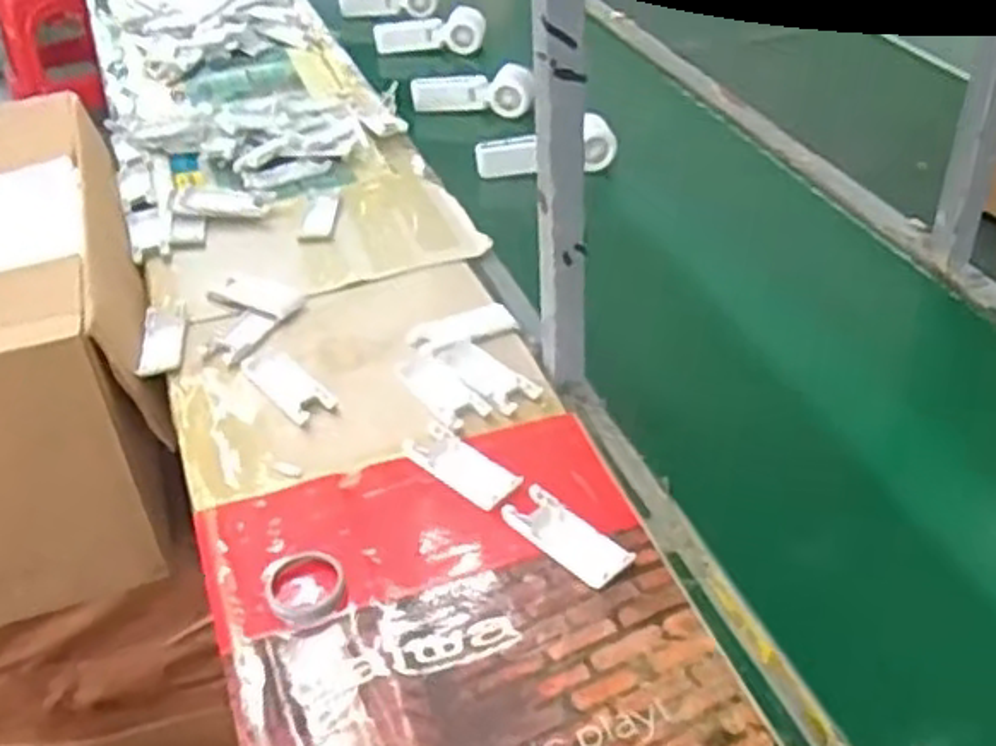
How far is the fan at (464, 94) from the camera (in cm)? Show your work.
Endpoints: (410, 90), (532, 90)
Actual size ≈ 16.7 cm
Size in the image = 532 − 410 = 122 px
Focal length ≈ 1040 px
Distance from the camera = focal length × actual size ÷ size in the image = 1040 × 16.7 ÷ 122 = 142.4 cm
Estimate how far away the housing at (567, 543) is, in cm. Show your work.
Endpoints: (507, 504), (613, 581)
Actual size ≈ 9.9 cm
Size in the image = √((613 − 507)² + (581 − 504)²) = 131 px
Distance from the camera = focal length × actual size ÷ size in the image = 1040 × 9.9 ÷ 131 = 78.6 cm
